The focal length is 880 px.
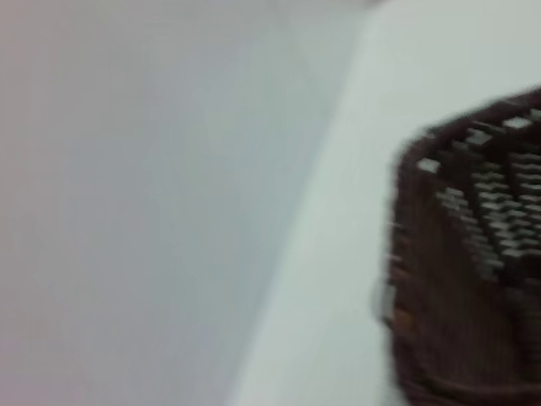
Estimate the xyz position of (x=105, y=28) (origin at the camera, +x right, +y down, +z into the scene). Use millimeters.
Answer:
(-85, -91, 469)

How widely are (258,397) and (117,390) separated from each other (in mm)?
93

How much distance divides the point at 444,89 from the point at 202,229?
23.4 centimetres

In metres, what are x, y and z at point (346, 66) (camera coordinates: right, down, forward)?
(0.066, -0.118, 0.760)

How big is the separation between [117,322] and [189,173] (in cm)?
11.3

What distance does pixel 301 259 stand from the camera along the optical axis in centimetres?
57.4

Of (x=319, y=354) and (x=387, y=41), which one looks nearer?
(x=319, y=354)

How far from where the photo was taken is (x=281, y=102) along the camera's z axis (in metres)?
0.638

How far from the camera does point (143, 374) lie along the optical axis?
1.466 feet

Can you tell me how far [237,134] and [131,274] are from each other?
0.503 ft

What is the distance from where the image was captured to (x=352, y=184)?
0.606 metres

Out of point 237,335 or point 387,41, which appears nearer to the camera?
point 237,335

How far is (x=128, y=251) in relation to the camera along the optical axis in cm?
45.3

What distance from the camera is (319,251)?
1.863 feet

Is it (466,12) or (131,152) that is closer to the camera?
(131,152)

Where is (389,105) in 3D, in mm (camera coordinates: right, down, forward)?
(89, -73, 662)

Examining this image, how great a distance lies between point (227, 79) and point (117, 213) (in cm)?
15.8

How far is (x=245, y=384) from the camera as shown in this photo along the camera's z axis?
503 mm

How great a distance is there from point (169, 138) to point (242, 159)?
0.265 feet

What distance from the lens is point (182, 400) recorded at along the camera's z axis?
47.0 cm

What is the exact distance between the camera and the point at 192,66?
0.538 meters
